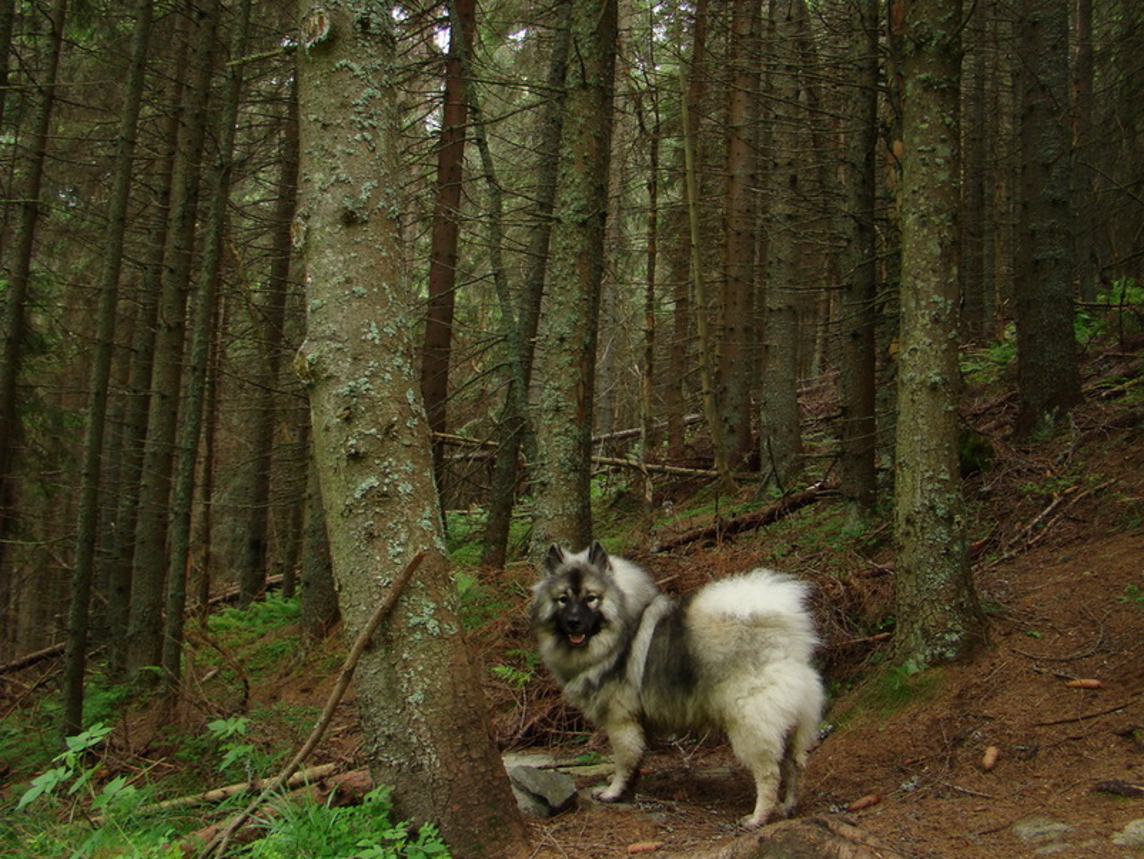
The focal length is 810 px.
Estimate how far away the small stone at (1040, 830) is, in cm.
397.6
